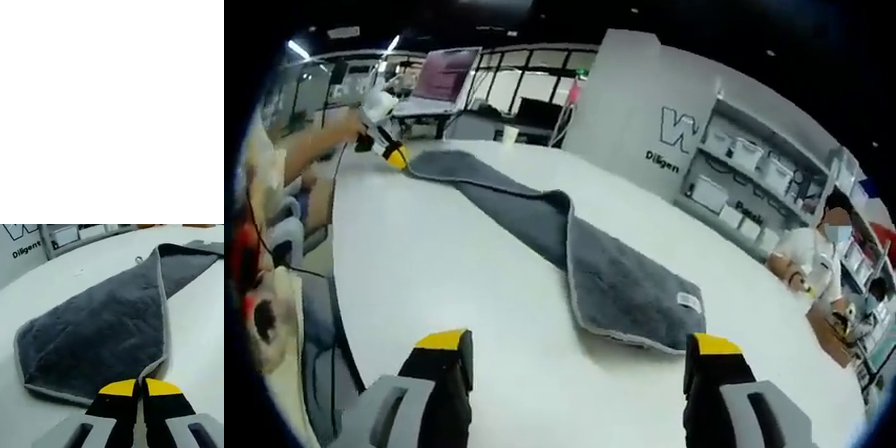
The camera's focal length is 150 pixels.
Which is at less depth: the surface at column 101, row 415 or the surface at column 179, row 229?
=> the surface at column 101, row 415
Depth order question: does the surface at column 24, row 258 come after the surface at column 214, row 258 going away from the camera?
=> yes
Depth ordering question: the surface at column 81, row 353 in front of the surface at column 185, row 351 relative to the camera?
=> no
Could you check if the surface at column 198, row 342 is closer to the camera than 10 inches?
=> yes
